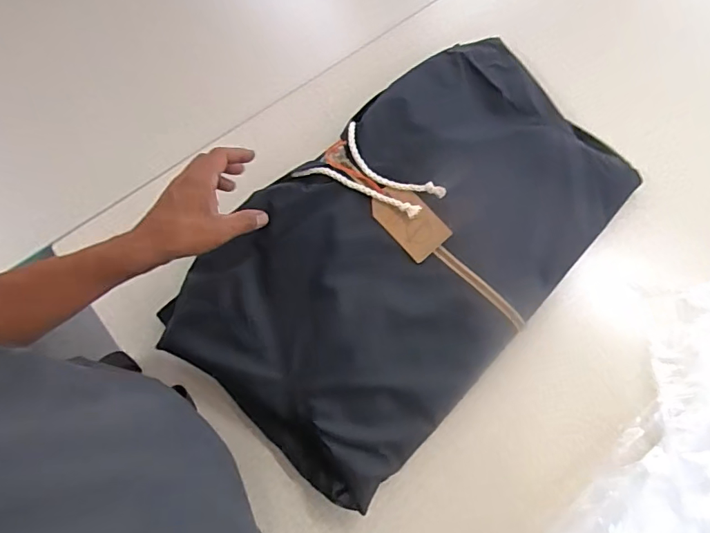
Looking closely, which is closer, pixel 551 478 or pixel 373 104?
pixel 551 478

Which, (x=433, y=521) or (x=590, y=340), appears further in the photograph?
(x=590, y=340)

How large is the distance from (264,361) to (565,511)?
14.56 inches

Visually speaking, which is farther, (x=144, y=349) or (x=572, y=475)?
(x=144, y=349)

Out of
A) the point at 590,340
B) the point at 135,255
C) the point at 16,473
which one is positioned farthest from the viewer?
the point at 590,340

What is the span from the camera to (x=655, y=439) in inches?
20.45

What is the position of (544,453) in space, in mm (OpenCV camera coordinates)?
(219, 215, 543)

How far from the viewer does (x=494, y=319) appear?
552mm

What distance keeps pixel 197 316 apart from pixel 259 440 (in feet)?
0.52

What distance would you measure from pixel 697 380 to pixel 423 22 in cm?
60.8

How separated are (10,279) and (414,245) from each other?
1.303 ft

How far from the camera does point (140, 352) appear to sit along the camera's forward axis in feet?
1.91

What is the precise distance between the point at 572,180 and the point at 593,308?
0.17m

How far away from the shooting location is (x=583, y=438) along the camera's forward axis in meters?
0.54

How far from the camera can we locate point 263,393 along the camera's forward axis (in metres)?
0.54

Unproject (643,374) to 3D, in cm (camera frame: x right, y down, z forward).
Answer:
(34.8, 13.0, 56.1)

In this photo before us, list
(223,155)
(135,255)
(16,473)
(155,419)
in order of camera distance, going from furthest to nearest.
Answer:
(223,155), (135,255), (155,419), (16,473)

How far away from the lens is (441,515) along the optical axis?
1.733 feet

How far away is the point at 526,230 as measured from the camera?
1.934 ft

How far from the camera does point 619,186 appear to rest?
61.9 cm

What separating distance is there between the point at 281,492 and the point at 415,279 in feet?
0.93

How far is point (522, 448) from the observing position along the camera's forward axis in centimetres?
54.7

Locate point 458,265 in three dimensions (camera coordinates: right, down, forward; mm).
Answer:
(126, -1, 581)
